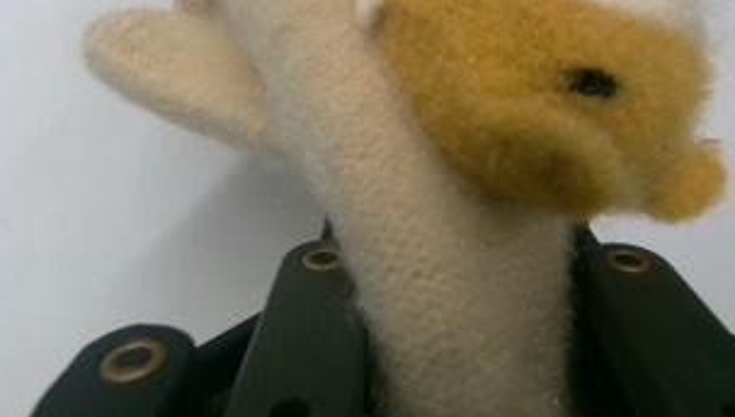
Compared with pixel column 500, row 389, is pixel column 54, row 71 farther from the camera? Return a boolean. True
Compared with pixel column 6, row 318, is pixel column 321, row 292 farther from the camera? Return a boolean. False
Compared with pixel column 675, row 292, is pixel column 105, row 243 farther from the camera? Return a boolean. True
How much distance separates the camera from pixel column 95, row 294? Estimated at 15.3 centimetres.
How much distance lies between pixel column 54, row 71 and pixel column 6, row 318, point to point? It's about 7.9 centimetres.
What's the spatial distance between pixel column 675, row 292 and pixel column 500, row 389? It's about 2.9 centimetres.
